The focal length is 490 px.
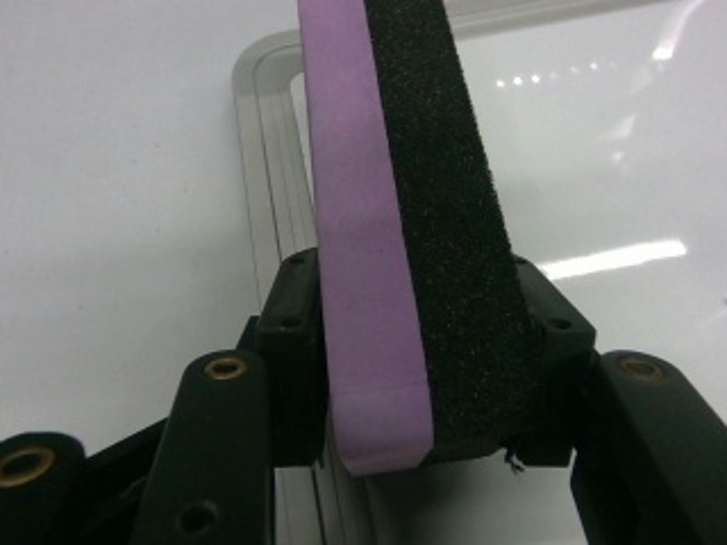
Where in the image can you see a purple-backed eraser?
(410, 228)

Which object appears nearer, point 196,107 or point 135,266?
point 135,266

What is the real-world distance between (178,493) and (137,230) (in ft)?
0.370

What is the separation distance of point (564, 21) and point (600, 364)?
0.131 meters

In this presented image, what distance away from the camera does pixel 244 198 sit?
148mm

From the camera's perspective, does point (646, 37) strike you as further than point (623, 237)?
Yes

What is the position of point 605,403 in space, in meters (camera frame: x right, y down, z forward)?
(0.033, 0.018, 0.067)

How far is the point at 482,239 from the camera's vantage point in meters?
0.072

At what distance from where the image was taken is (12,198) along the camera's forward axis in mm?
154

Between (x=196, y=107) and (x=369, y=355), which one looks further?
(x=196, y=107)

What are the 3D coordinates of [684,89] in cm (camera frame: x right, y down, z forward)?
(9.4, -5.3, 14.4)

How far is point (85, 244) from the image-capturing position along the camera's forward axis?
14.5cm

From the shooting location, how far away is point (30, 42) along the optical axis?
0.184 m

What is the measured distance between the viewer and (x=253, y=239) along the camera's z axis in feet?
0.428

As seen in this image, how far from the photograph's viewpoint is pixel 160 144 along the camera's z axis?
0.159 metres

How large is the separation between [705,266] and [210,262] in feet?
0.423

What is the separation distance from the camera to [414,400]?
67 mm

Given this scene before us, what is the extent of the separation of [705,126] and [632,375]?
0.348 feet
